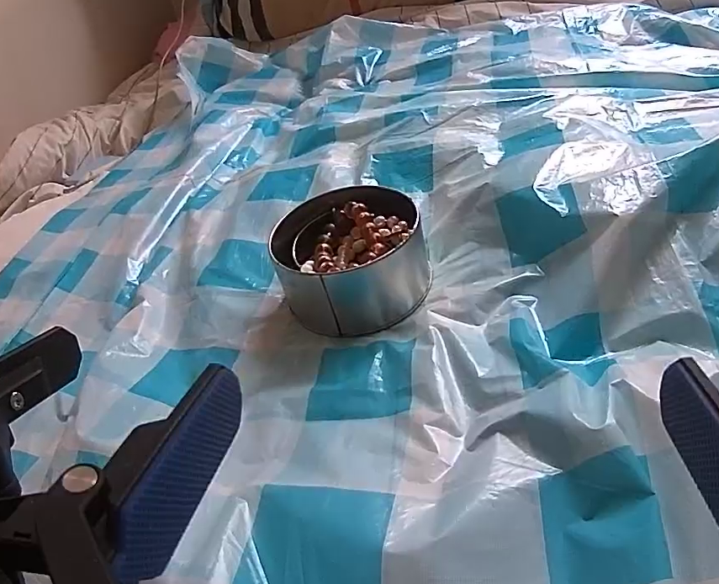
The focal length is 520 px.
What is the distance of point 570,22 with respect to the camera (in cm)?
67.3

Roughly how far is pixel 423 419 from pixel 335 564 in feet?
0.280

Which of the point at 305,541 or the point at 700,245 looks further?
the point at 700,245

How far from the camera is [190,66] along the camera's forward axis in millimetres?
833

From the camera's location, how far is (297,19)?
973 mm

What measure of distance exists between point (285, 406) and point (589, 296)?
173 millimetres

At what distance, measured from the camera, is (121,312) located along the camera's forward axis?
0.399 metres

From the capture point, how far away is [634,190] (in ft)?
0.895

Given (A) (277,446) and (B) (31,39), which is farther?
(B) (31,39)

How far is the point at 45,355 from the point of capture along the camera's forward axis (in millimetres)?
142

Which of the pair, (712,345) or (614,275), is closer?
(712,345)

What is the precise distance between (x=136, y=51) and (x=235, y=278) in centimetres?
109.6

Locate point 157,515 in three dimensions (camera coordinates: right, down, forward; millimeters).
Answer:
(-38, 41, 84)

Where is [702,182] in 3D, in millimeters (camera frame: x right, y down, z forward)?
(212, -64, 265)

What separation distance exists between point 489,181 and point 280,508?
0.857ft

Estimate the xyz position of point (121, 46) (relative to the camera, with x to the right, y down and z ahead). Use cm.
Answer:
(-62.4, -57.8, 109.7)

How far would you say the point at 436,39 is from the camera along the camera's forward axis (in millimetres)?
766

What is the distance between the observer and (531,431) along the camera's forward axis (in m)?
0.198

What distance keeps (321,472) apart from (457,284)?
152 millimetres

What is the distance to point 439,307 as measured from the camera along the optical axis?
11.79 inches

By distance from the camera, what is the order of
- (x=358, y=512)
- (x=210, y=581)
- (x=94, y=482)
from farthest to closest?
1. (x=358, y=512)
2. (x=210, y=581)
3. (x=94, y=482)

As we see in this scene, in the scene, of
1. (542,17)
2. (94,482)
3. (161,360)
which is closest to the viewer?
(94,482)

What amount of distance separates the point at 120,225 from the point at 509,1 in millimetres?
743
